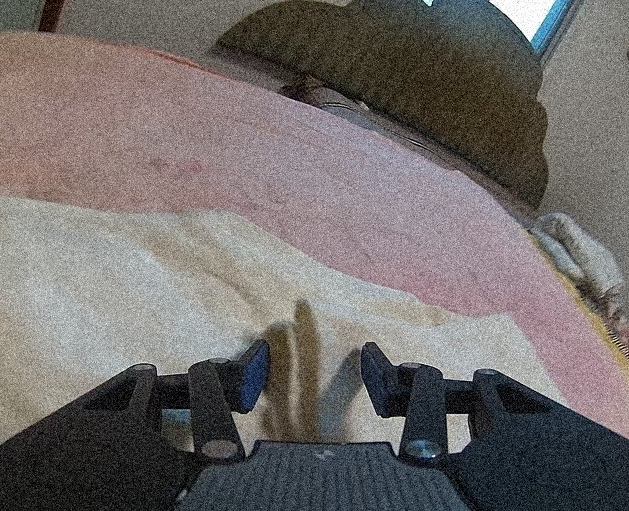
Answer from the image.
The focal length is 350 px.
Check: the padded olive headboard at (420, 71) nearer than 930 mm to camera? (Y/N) N.
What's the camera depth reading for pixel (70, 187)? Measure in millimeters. 180 mm.
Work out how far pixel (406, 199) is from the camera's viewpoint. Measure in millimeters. 459 mm.
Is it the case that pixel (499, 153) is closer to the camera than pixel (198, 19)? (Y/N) N.
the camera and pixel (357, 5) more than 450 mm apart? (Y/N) Y.
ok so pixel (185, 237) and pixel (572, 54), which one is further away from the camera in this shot Pixel (572, 54).
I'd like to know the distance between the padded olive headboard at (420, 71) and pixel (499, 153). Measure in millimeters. 714 mm.
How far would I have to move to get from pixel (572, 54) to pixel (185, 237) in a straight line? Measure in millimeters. 2273 mm.
